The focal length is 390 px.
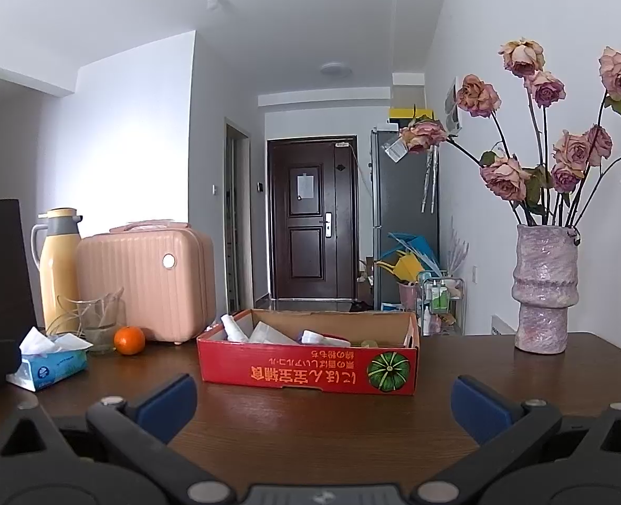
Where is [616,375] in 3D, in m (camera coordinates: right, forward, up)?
(0.510, 0.479, -0.194)

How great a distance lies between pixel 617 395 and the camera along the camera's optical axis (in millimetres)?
411

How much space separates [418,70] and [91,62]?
3.29 metres

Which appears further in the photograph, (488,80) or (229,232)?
(229,232)

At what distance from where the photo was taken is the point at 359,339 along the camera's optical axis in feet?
2.44

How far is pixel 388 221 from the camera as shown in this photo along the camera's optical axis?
3266 millimetres

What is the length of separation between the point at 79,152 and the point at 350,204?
3.28 metres

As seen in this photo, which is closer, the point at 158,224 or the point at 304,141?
the point at 158,224

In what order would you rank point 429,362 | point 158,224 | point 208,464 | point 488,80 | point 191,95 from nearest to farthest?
point 208,464 < point 429,362 < point 158,224 < point 488,80 < point 191,95

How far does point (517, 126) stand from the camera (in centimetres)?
124.2

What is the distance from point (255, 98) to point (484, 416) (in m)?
5.16

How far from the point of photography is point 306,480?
1.069ft

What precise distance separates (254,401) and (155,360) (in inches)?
10.71

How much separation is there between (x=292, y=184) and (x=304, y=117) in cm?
91.8

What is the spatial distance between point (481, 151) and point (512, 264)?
2.236 ft

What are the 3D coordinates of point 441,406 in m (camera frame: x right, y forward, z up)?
(0.173, 0.466, -0.201)

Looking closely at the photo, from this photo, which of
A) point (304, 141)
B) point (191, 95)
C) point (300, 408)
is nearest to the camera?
point (300, 408)

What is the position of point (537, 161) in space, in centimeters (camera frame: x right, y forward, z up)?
(72.5, 108.7, 30.8)

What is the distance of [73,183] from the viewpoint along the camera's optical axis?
3158mm

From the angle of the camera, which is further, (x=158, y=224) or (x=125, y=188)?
(x=125, y=188)

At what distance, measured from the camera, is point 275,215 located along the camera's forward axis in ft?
16.96

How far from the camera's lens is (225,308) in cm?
383.1

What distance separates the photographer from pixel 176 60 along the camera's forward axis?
2940 millimetres
